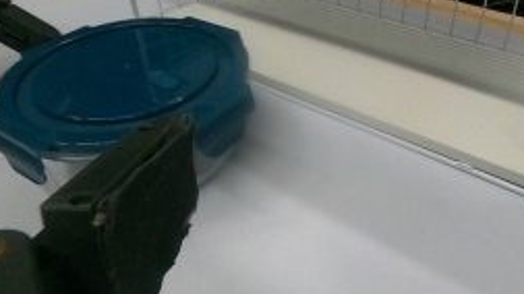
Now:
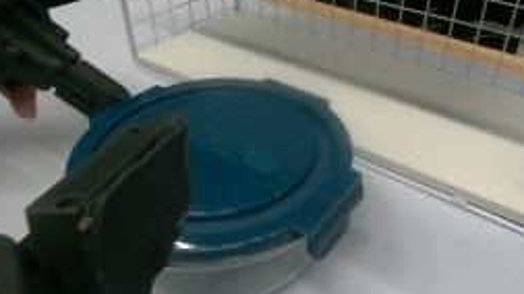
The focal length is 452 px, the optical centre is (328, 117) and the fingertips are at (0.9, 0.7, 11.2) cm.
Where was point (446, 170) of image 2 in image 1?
[451, 135]
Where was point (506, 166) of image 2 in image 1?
[514, 130]
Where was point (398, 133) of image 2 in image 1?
[402, 98]
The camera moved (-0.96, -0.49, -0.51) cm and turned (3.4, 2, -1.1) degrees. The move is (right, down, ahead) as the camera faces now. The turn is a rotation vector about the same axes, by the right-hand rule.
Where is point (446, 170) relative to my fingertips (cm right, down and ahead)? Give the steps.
Same point in image 1: (451, 135)
Lens distortion: small
Corrected for the turn = (451, 135) rotated by (-3.4, -2, 1.1) degrees = (434, 164)
Parallax in x = 434 - 446 = -12 px
Pixels from centre = 434 - 328 = 106 px
Depth = (focal length * move right - pixels from centre * move ahead) / parallax = (452 * (-0.96) - 106 * (-0.51)) / (-12) = (-433.92 - (-54.06)) / (-12) = -379.86 / (-12) = 31.7 cm
Right of the camera = (x - centre x) * depth / focal length = (446 - 328) * 31.7 / 452 = 8.3 cm
Down from the camera = (y - centre y) * depth / focal length = (170 - 117) * 31.7 / 452 = 3.7 cm
From the fingertips = (right, down, depth) - fingertips = (8.3, 3.7, 31.7) - (0.9, 0.7, 11.2) = (7.4, 3.0, 20.5) cm
Between the fingers? no
